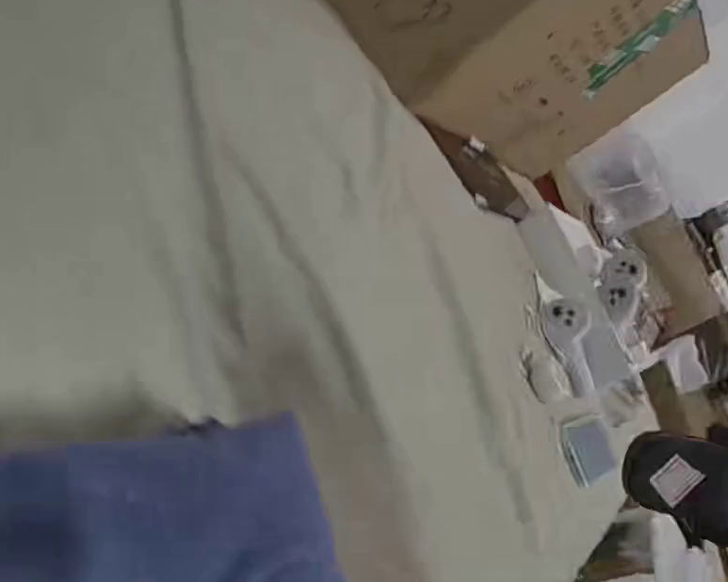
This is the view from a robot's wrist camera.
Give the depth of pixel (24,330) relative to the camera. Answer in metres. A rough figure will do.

About 0.20 metres.

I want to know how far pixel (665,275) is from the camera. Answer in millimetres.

Roughly 1530 millimetres.

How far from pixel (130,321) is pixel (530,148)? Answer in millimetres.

928 millimetres

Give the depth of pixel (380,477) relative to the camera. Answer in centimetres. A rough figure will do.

Close to 32 centimetres.

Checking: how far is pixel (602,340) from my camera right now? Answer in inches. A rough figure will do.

About 29 inches from the camera.

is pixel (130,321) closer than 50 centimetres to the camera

yes

